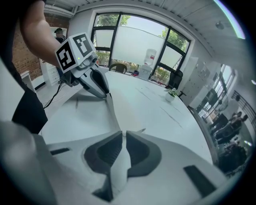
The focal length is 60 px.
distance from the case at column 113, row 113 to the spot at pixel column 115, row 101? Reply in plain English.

Looks like 56 millimeters.

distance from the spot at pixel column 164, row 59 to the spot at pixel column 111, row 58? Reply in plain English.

Looks like 1992 millimeters.

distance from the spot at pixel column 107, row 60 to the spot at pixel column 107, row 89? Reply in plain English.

Looks like 2511 millimeters.

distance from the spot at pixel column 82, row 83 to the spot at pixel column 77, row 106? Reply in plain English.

Looks like 80 millimeters.

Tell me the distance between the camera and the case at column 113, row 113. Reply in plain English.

It's about 174 millimeters away.

